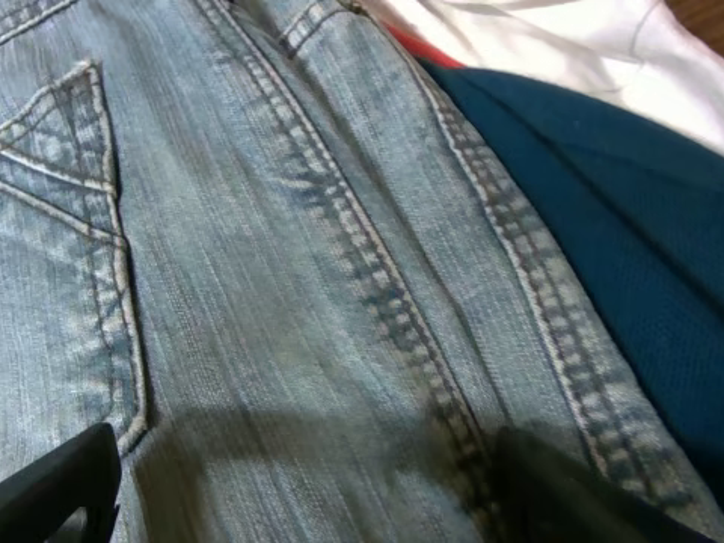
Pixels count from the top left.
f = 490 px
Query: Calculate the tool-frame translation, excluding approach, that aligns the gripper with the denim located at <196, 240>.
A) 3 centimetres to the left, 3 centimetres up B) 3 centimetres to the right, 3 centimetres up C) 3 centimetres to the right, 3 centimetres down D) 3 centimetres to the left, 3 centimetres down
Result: A)
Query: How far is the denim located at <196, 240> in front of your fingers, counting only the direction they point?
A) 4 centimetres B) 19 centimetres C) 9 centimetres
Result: A)
